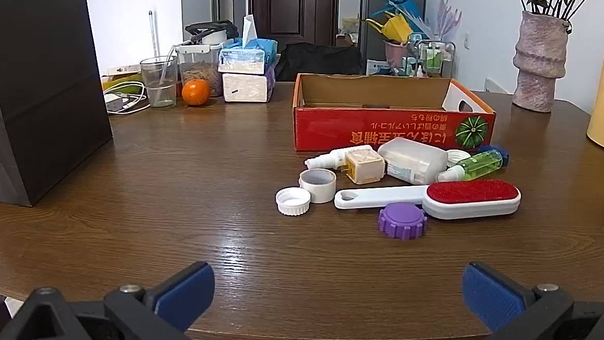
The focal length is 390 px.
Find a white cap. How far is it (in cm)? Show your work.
Position in the image: (292, 200)
Opposite edges: (275, 201), (310, 201)
Size in the image = 310 - 275 = 35 px
Actual size ≈ 4.3 cm
Depth = focal length × actual size / size in the image = 390 × 4.3 / 35 = 47.9 cm
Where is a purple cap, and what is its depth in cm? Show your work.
Position in the image: (402, 220)
Opposite edges: (379, 218), (426, 224)
Size in the image = √((426 - 379)² + (224 - 218)²) = 47 px
Actual size ≈ 5.3 cm
Depth = focal length × actual size / size in the image = 390 × 5.3 / 47 = 44.0 cm
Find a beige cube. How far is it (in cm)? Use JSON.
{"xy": [366, 166], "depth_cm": 51.7}
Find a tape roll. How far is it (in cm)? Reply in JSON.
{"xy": [318, 184], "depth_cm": 51.0}
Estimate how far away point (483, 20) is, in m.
1.88
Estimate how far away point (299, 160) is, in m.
0.58
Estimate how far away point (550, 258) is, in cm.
38.5
